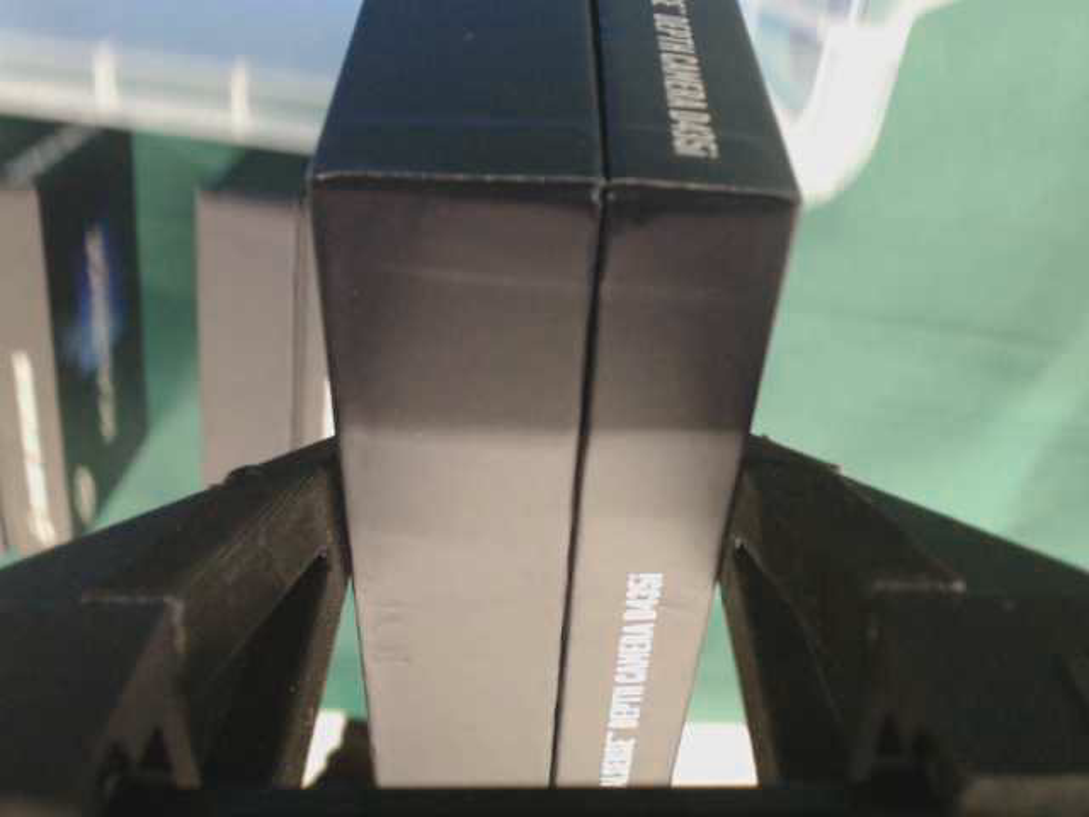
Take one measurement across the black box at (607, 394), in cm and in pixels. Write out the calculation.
Real size ~ 4.7 cm
Opposite edges: (334, 394), (756, 394)
Size in pixels = 756 - 334 = 422 px
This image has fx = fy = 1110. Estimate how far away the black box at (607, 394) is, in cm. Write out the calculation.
Depth = focal length * real size / size in pixels = 1110 * 4.7 / 422 = 12.4 cm
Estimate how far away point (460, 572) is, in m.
0.144
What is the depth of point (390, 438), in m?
0.127
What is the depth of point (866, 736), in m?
0.100
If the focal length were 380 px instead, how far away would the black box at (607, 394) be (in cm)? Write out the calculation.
Depth = focal length * real size / size in pixels = 380 * 4.7 / 422 = 4.2 cm
